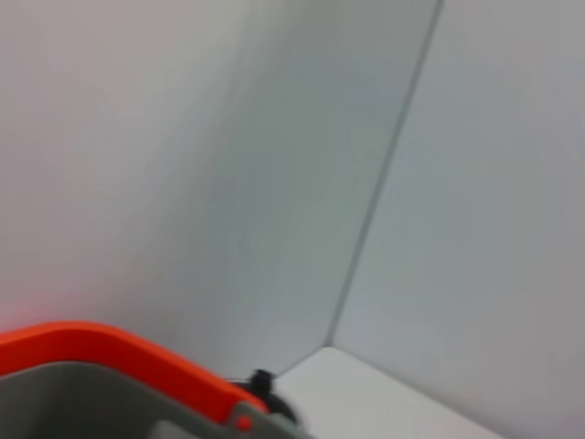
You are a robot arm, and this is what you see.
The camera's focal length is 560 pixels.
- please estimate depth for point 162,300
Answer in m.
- 0.436 m
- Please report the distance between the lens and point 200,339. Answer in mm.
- 507 mm
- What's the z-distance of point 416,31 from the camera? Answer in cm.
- 67.8 cm
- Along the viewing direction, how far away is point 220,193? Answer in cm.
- 45.0 cm
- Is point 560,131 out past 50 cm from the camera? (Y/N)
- Y
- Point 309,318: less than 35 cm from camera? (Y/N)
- N
